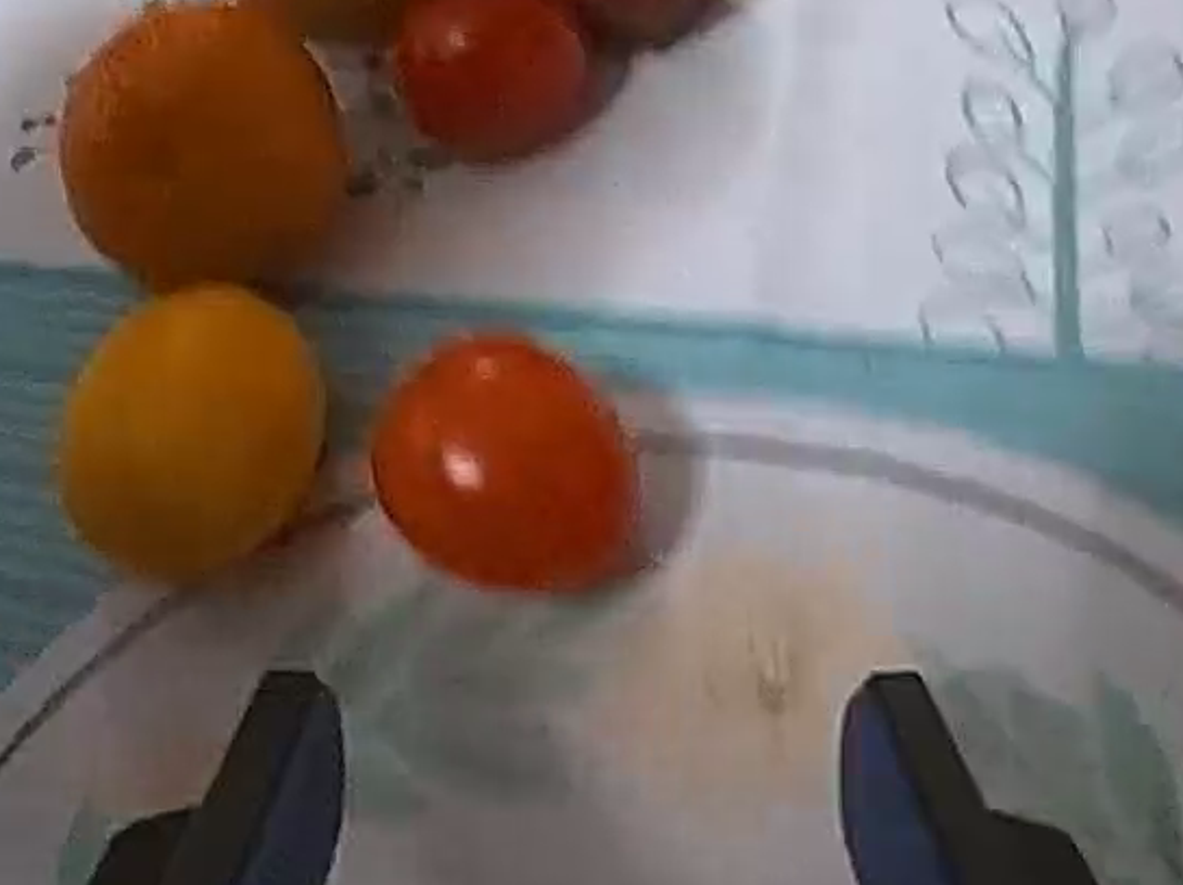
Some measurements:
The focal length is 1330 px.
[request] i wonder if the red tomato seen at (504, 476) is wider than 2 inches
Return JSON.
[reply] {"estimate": false}
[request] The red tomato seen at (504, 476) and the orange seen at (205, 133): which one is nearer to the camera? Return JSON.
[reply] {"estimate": "red tomato"}
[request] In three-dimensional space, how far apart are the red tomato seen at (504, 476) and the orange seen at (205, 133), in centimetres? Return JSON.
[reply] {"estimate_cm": 6.2}
